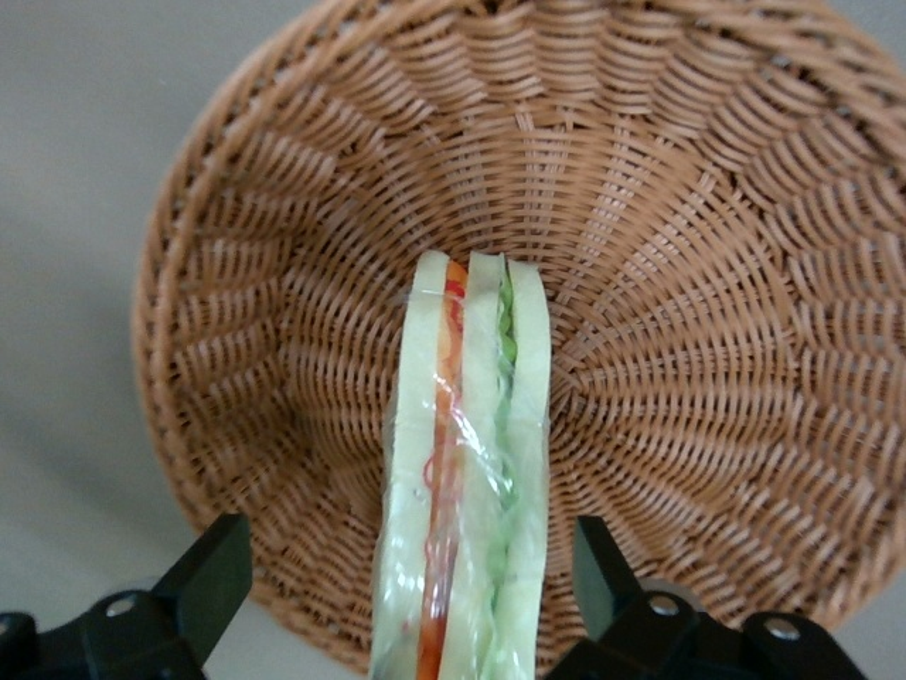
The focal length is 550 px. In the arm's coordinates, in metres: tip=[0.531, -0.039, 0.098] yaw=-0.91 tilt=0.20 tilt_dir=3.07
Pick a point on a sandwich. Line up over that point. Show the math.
Sandwich: at (467, 468)
Spot straight below the gripper: (416, 523)
Offset right in the picture ~ 0.015 m
Offset up in the picture ~ 0.015 m
Picture right, in the arm's axes = (cos(yaw), sin(yaw)) = (cos(-0.91), sin(-0.91)) = (0.614, -0.790)
Picture up, in the arm's axes = (-sin(yaw), cos(yaw)) = (0.790, 0.614)
Move = offset right * picture right + offset up * picture up = 0.015 * (0.614, -0.790) + 0.015 * (0.790, 0.614) = (0.021, -0.003) m
Goal = tip + move = (0.531, -0.039) + (0.021, -0.003) = (0.552, -0.042) m
Distance to move = sqrt(0.021**2 + (-0.003)**2) = 0.021 m
Lined up to begin with (within 0.02 m)? 0.021 >= 0.02, so no
